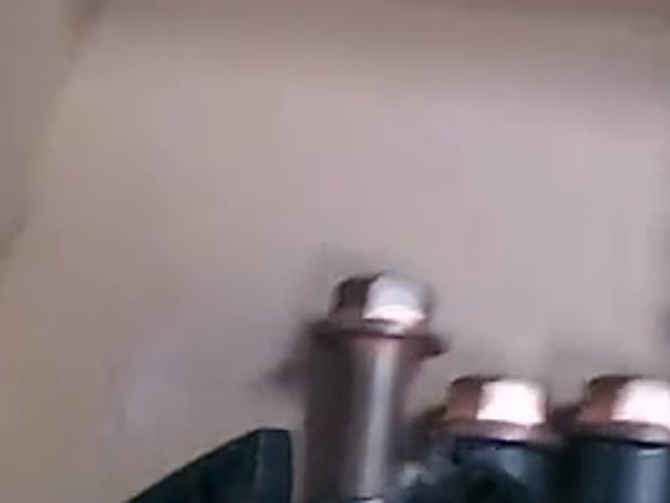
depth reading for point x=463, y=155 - 0.197 meters
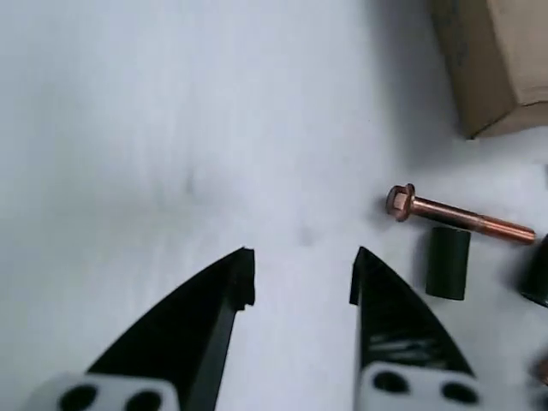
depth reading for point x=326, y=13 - 0.226 meters
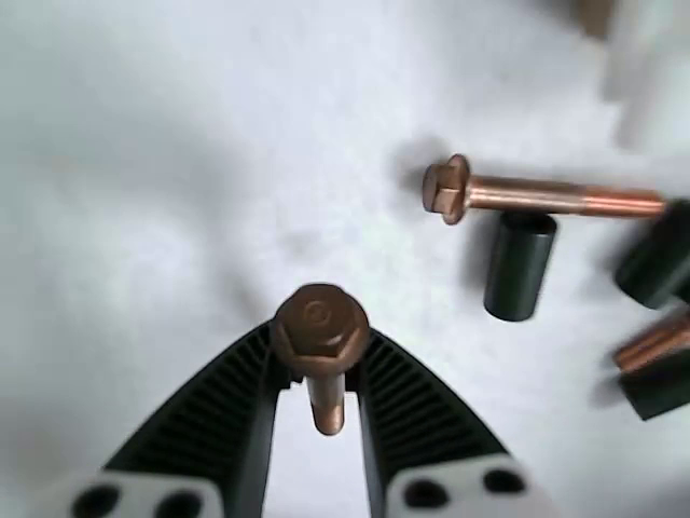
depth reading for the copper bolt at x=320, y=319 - 0.104 meters
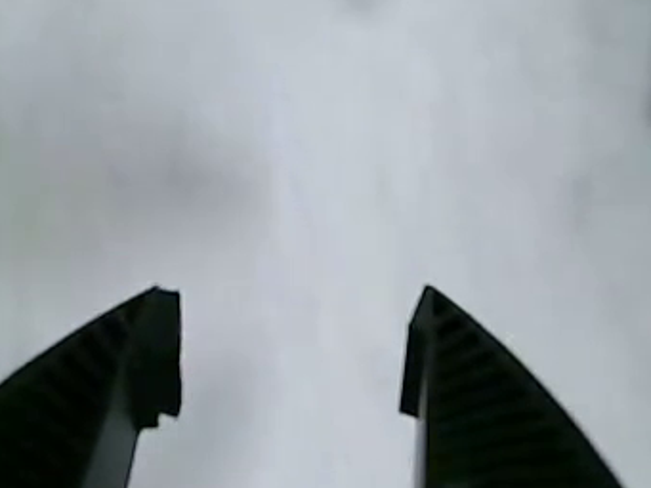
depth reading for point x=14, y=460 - 0.094 meters
